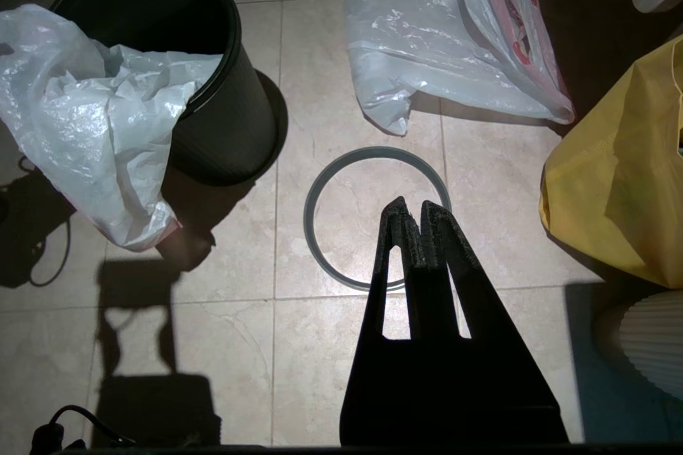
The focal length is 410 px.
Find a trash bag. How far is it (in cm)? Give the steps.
Location: (471, 54)
Opposite edges: (351, 69), (553, 55)
Apparent size = √((553 - 351)² + (69 - 55)²) = 202 px
Physical size ≈ 34.2 cm
Distance = focal length × physical size / apparent size = 410 × 34.2 / 202 = 69.4 cm
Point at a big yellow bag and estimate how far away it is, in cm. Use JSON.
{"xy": [631, 209], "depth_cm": 52.7}
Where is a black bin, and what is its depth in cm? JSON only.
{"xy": [224, 133], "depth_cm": 56.0}
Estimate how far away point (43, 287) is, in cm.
68.3
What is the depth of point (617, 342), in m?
0.570
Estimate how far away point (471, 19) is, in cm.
67.1
